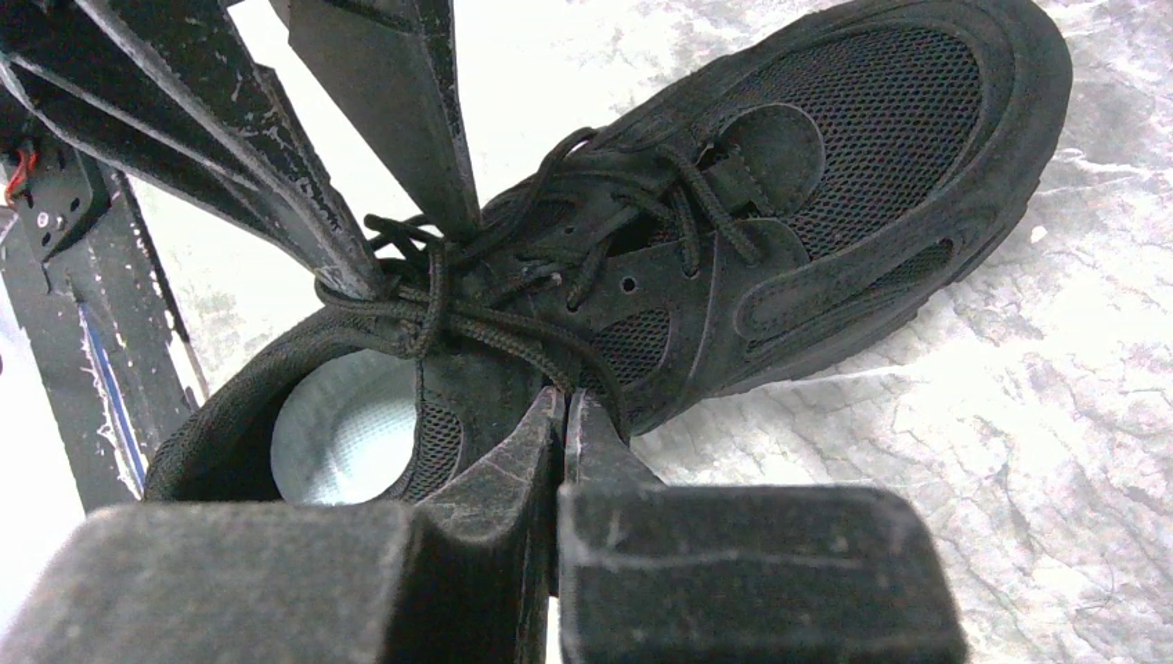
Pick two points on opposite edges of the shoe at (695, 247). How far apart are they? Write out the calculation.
True size ≈ 25.2 cm
Endpoints: (153, 496), (1071, 75)
Size in pixels = sqrt((1071 - 153)^2 + (496 - 75)^2) = 1010 px
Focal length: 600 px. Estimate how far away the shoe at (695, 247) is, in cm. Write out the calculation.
Depth = focal length * true size / size in pixels = 600 * 25.2 / 1010 = 15.0 cm
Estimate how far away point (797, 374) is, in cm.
18.9
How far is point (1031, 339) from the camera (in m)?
0.182
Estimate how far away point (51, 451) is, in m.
0.372
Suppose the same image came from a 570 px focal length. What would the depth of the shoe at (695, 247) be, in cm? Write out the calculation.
Depth = focal length * true size / size in pixels = 570 * 25.2 / 1010 = 14.2 cm
